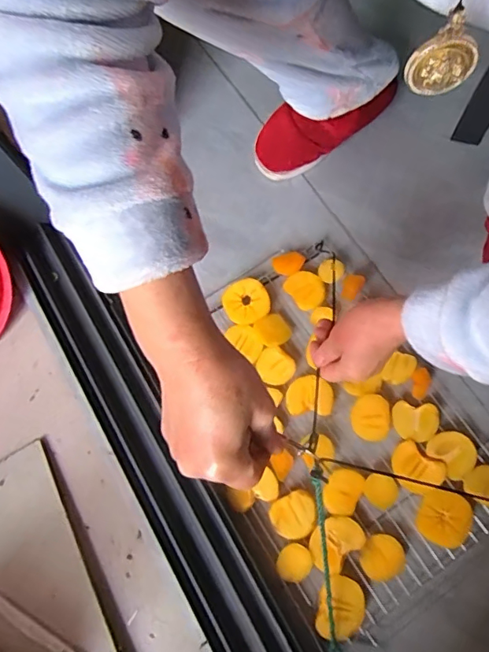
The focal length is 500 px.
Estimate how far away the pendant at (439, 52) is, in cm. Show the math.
Edge pixels: (465, 12), (403, 79)
Actual size ≈ 4.5 cm
Size in the image = √((465 − 403)² + (79 − 12)²) = 91 px
Distance from the camera = focal length × actual size ÷ size in the image = 500 × 4.5 ÷ 91 = 24.7 cm
